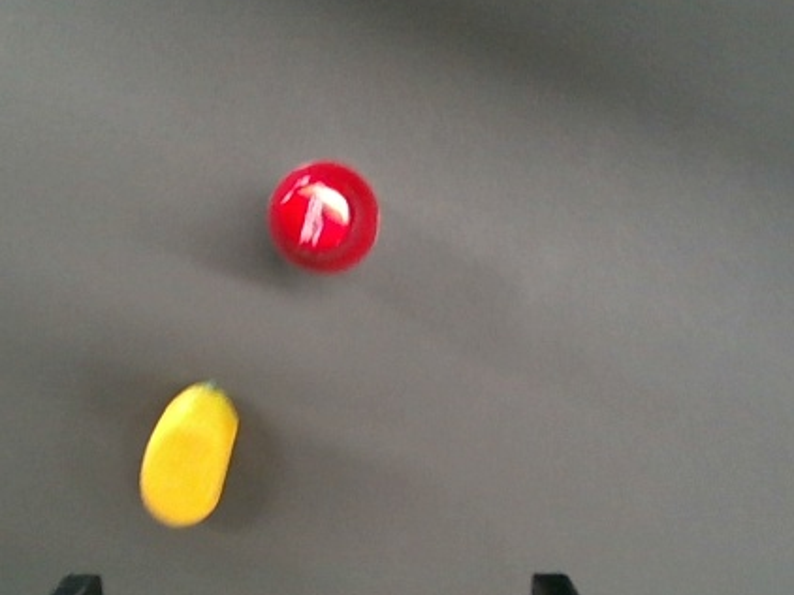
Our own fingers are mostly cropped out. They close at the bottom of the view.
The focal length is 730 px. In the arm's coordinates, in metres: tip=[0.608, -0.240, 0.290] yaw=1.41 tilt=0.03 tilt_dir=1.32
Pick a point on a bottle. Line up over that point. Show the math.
Bottle: at (324, 219)
Where the gripper would land: (327, 363)
Error right in the picture: about 0.003 m
Error up in the picture: about 0.083 m
Picture right, in the arm's axes = (cos(yaw), sin(yaw)) = (cos(1.41), sin(1.41)) = (0.160, 0.987)
Picture up, in the arm's axes = (-sin(yaw), cos(yaw)) = (-0.987, 0.160)
Move = error right * picture right + error up * picture up = 0.003 * (0.160, 0.987) + 0.083 * (-0.987, 0.160) = (-0.081, 0.016) m
Target = tip + move = (0.608, -0.240) + (-0.081, 0.016) = (0.527, -0.224) m
Length of the move = sqrt((-0.081)^2 + 0.016^2) = 0.083 m
Lined up to begin with (within 0.02 m)? 0.083 >= 0.02, so no
